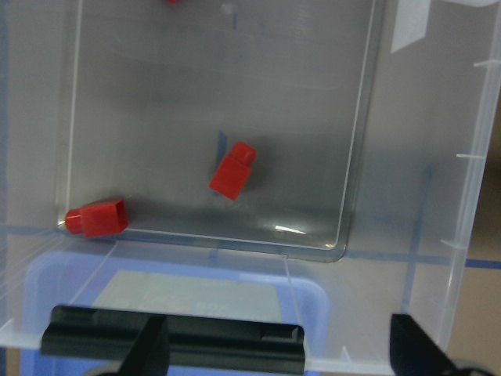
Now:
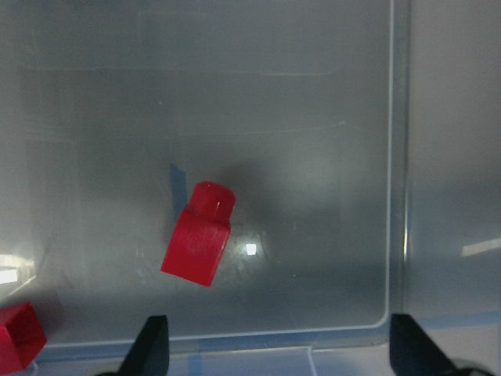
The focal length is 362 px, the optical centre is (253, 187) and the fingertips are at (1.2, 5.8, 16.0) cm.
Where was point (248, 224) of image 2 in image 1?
[260, 173]
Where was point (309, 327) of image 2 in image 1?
[288, 242]
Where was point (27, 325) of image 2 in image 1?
[120, 213]
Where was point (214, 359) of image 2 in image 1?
[226, 253]
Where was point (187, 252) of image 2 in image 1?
[225, 178]
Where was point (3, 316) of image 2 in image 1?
[110, 202]
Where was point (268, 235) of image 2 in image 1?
[271, 181]
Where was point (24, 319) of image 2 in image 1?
[120, 207]
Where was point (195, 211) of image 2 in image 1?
[233, 156]
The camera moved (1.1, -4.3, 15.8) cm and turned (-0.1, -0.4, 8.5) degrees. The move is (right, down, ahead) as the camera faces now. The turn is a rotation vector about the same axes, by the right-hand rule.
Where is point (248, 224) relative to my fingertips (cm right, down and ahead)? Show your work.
In image 1: (260, 173)
Lens distortion: small
Without the rotation = (260, 173) rotated by (0.1, 0.4, -8.5) degrees = (260, 171)
Parallax in y = 171 - 224 = -53 px
Pixels from centre = 171 - 187 = -16 px
Depth = (focal length * move down - pixels from centre * move ahead) / parallax = (362 * (-4.3) - (-16) * 15.8) / (-53) = (-1556.6 - (-252.8)) / (-53) = -1303.8 / (-53) = 24.6 cm
Right of the camera = (x - centre x) * depth / focal length = (248 - 253) * 24.6 / 362 = -0.3 cm
Down from the camera = (y - centre y) * depth / focal length = (224 - 187) * 24.6 / 362 = 2.5 cm
Offset = (right, down, depth) - fingertips = (-0.3, 2.5, 24.6) - (1.2, 5.8, 16.0) = (-1.5, -3.3, 8.6) cm
Would closing now pinch that exact spot? no
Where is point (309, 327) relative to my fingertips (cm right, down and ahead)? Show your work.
In image 1: (288, 242)
Lens distortion: small
Without the rotation = (288, 242) rotated by (0.1, 0.4, -8.5) degrees = (298, 235)
Parallax in y = 235 - 327 = -92 px
Pixels from centre = 235 - 187 = 48 px
Depth = (focal length * move down - pixels from centre * move ahead) / parallax = (362 * (-4.3) - 48 * 15.8) / (-92) = (-1556.6 - 758.4) / (-92) = -2315 / (-92) = 25.2 cm
Right of the camera = (x - centre x) * depth / focal length = (309 - 253) * 25.2 / 362 = 3.9 cm
Down from the camera = (y - centre y) * depth / focal length = (327 - 187) * 25.2 / 362 = 9.7 cm
Offset = (right, down, depth) - fingertips = (3.9, 9.7, 25.2) - (1.2, 5.8, 16.0) = (2.7, 3.9, 9.2) cm
Would closing now pinch that exact spot? no
